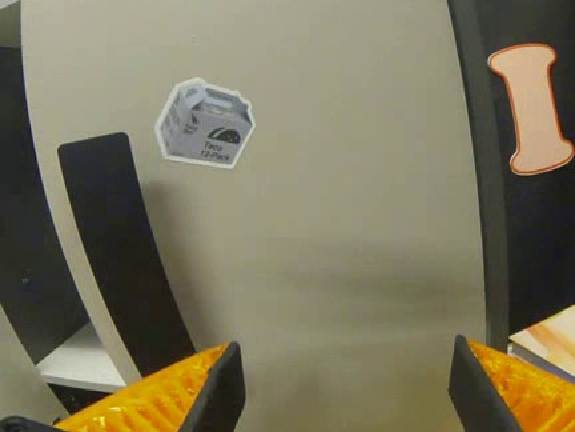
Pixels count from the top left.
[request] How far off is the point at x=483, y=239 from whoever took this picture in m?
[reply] 0.270
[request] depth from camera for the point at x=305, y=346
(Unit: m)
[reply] 0.272
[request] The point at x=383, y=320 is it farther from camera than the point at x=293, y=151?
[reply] yes
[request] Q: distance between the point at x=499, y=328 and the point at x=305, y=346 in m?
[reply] 0.150
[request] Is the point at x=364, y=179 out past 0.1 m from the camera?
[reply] yes
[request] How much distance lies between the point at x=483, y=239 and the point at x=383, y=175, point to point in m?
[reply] 0.092
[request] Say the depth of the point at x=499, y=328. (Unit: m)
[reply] 0.289
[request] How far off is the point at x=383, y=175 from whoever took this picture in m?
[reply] 0.251
